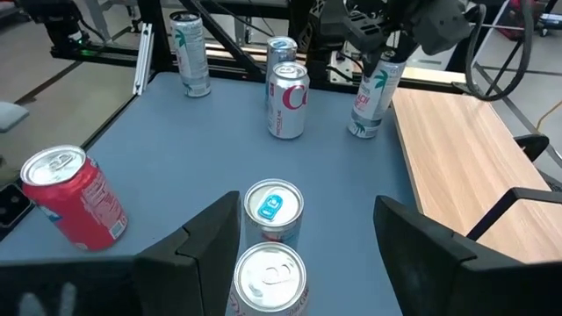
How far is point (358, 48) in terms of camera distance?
1.188ft

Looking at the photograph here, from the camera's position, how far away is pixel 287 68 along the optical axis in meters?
0.456

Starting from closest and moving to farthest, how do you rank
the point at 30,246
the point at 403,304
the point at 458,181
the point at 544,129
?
the point at 403,304 → the point at 30,246 → the point at 458,181 → the point at 544,129

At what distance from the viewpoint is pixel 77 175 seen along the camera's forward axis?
10.88 inches

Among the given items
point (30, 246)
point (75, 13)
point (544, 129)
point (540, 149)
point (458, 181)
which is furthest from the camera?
point (544, 129)

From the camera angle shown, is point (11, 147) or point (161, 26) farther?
point (11, 147)

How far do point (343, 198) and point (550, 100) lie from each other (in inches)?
119.26

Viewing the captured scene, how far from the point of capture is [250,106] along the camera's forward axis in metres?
0.590

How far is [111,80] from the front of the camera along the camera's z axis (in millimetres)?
2358

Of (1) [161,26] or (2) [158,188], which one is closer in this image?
(2) [158,188]

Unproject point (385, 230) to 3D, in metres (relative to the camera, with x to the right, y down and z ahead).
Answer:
(0.033, 0.023, 0.092)

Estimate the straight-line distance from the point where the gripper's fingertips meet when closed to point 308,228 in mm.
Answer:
285

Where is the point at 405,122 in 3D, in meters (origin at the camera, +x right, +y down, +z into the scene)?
(0.213, -0.066, 0.502)

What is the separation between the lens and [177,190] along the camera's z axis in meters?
0.416

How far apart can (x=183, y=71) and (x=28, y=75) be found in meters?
2.668

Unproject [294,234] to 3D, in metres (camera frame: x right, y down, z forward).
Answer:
(0.009, 0.068, 0.255)

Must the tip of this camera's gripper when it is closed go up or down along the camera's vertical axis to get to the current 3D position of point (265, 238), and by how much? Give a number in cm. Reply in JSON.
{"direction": "down", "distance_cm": 4.8}

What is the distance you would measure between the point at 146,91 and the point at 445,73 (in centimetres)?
72.0

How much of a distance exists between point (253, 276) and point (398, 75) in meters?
0.373

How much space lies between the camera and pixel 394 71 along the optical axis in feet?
1.412

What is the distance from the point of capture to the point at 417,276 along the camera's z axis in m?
0.076

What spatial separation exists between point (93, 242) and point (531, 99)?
10.530 ft

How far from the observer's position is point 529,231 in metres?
0.346

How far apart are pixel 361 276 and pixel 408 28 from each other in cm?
32.0

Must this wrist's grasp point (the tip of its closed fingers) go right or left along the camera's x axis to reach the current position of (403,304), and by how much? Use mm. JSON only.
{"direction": "right", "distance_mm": 25}

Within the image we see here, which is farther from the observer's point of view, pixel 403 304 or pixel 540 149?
pixel 540 149

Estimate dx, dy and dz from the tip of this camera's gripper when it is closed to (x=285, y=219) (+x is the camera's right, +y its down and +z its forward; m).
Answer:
(-0.010, 0.032, 0.131)
